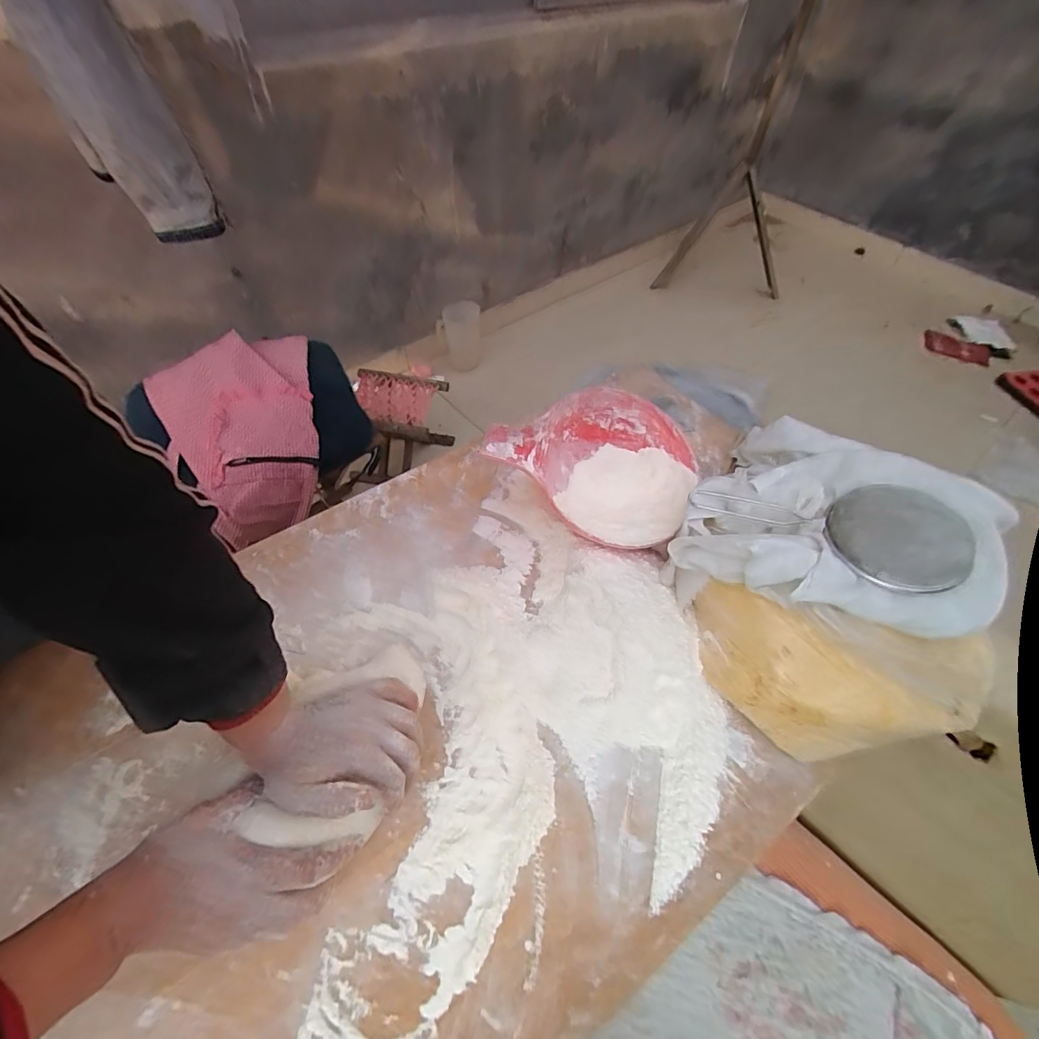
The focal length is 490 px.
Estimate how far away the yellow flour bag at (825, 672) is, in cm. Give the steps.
Opposite edges: (699, 648), (985, 707)
Actual span ≈ 25.6 cm
Apparent span = sqrt((985 - 699)^2 + (707 - 648)^2) = 292 px
Distance = focal length * actual span / apparent span = 490 * 25.6 / 292 = 43.0 cm
